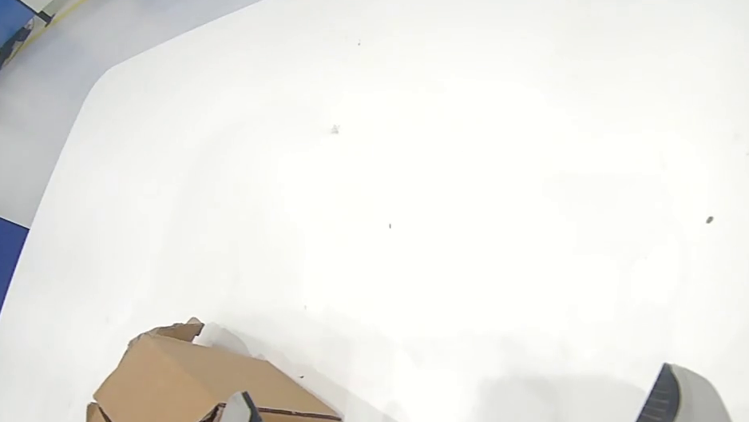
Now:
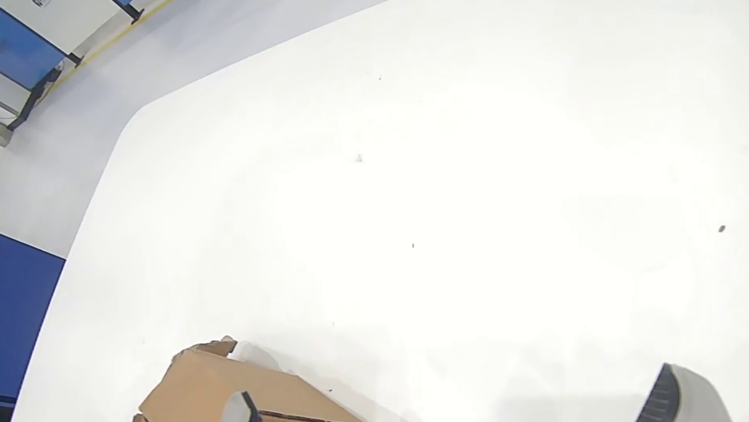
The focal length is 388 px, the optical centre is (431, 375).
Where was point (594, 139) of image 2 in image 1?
[586, 114]
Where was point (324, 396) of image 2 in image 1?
[295, 383]
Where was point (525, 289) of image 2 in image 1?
[509, 273]
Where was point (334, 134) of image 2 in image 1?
[311, 100]
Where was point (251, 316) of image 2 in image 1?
[218, 296]
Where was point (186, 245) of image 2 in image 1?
[153, 217]
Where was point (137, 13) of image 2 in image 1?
out of view
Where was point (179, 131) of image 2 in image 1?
[146, 94]
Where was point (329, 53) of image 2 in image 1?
[308, 13]
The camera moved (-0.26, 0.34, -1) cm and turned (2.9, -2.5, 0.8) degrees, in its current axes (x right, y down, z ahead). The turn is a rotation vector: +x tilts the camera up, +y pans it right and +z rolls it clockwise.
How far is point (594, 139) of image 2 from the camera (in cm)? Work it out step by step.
Same point in image 1: (586, 114)
Lens distortion: too large to triangulate
Estimated depth ≈ 21.9 cm
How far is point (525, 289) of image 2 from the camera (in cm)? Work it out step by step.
Same point in image 1: (509, 273)
Lens distortion: small
Corrected for the turn = (509, 273) rotated by (-2.9, 2.5, -0.8) degrees = (524, 292)
Parallax in y = 292 - 289 = 3 px, too small to triangulate
Estimated depth ≈ 21.4 cm
